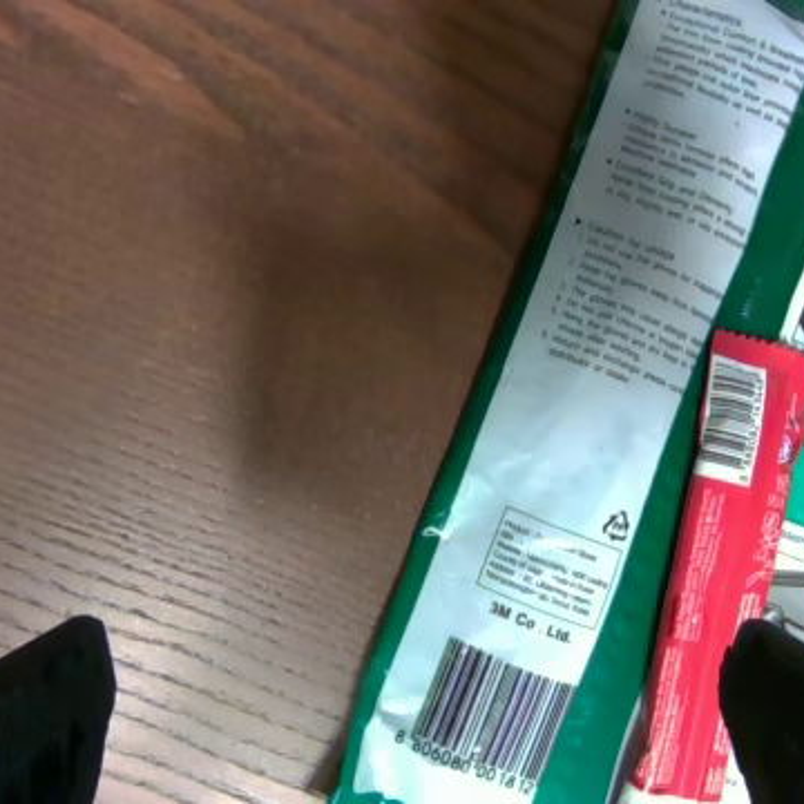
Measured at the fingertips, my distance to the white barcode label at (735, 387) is 138 millimeters.
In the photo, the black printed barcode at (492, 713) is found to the right of the gripper.
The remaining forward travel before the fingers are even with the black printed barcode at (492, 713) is 65 millimeters.
